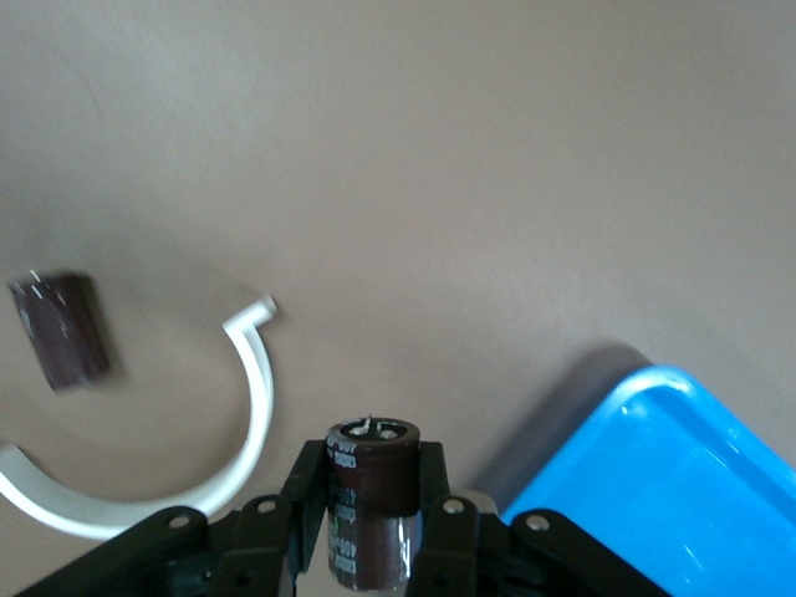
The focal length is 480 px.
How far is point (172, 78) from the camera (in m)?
0.26
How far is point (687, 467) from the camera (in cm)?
34.0
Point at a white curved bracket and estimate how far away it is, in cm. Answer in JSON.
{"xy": [72, 513], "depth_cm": 27.8}
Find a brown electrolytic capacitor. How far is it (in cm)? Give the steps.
Position in the image: (51, 301)
Edge pixels: (46, 275), (85, 384)
Size in pixels = sqrt((85 - 46)**2 + (384 - 275)**2) = 116 px
Physical size ~ 6.2 cm
Depth = focal length * physical size / size in pixels = 480 * 6.2 / 116 = 25.7 cm
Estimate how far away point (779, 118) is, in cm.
30.5
